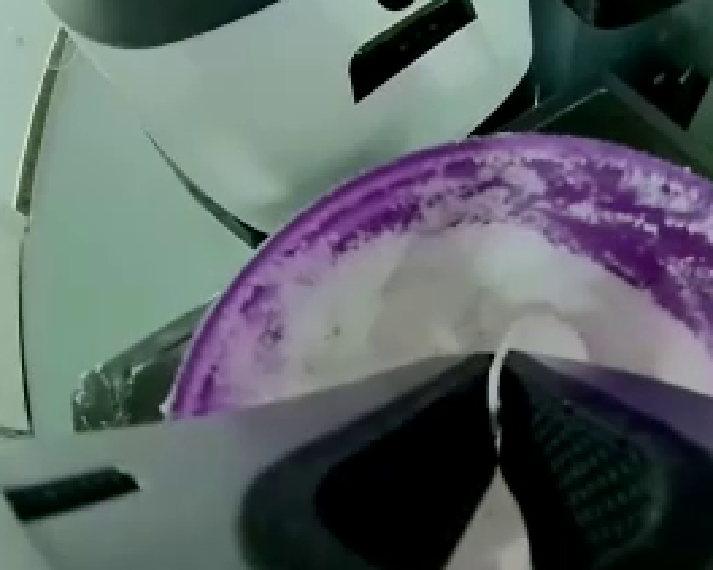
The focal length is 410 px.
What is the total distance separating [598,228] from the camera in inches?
4.72

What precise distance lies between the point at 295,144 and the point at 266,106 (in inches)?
2.02

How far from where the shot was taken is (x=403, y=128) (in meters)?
0.42

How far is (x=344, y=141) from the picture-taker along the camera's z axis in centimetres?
39.9

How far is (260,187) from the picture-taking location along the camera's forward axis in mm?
421

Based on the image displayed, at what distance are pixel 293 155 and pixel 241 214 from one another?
5.18 inches

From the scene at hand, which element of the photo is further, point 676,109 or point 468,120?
point 676,109

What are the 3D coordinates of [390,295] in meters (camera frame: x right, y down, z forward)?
(0.011, 0.004, 0.146)

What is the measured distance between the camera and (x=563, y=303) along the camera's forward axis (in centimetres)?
15.2

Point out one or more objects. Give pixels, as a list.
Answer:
- thin white handle (495, 384)
- white detergent powder (446, 290)

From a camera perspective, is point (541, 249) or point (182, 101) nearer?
point (541, 249)

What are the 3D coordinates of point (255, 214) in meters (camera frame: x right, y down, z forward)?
(-0.116, -0.075, 0.478)

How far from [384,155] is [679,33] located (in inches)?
33.08

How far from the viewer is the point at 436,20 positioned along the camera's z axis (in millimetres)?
334

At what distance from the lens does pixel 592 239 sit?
0.13 meters

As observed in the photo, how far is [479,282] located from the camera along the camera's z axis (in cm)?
15.5

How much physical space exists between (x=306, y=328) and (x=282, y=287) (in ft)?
0.07
